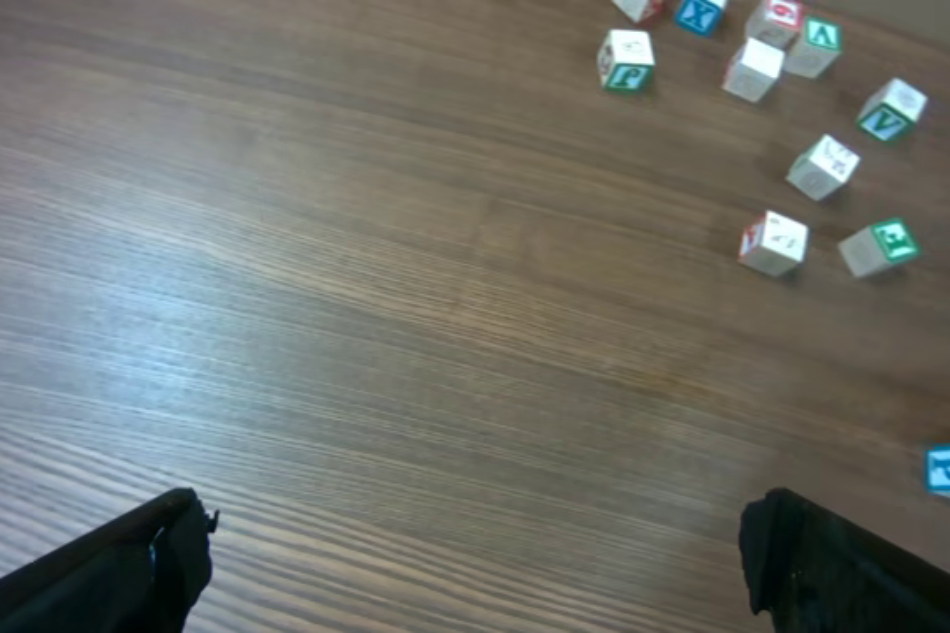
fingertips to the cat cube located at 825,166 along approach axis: 34.9 cm
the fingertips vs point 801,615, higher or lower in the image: higher
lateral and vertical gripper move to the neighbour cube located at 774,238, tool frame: 19.6 cm to the right / 4.9 cm down
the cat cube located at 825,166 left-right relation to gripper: right
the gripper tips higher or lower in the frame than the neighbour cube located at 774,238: lower
